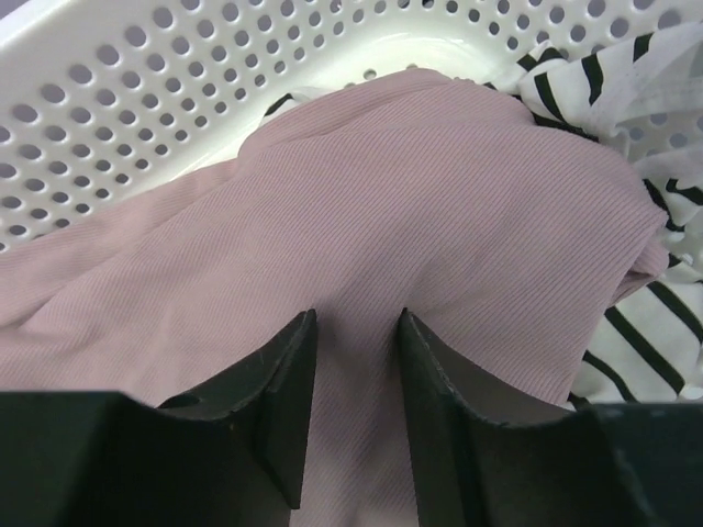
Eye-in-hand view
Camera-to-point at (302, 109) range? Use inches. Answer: 7.1 inches
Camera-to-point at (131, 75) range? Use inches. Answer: 6.3 inches
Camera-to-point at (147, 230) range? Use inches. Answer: 7.6 inches
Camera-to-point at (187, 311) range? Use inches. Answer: 6.8 inches
